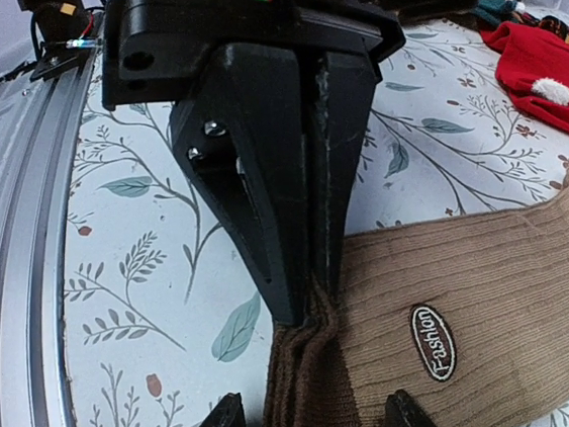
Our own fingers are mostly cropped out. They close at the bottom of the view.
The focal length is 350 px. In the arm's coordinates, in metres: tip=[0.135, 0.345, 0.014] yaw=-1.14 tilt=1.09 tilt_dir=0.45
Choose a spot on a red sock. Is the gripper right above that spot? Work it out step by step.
Red sock: at (547, 62)
Going straight down, the gripper lands at: (315, 408)
Gap right in the image ≈ 0.186 m
Gap up in the image ≈ 0.210 m
Image right, in the arm's axes = (cos(yaw), sin(yaw)) = (cos(-1.14), sin(-1.14)) = (0.418, -0.909)
Image up, in the arm's axes = (-sin(yaw), cos(yaw)) = (0.909, 0.418)
Move = gap right × image right + gap up × image up = 0.186 × (0.418, -0.909) + 0.210 × (0.909, 0.418) = (0.269, -0.081) m
Goal = tip + move = (0.135, 0.345) + (0.269, -0.081) = (0.404, 0.264) m
Distance to move = √(0.269² + (-0.081)²) = 0.281 m
Lined up (within 0.02 m)? 0.281 ≥ 0.02, so no
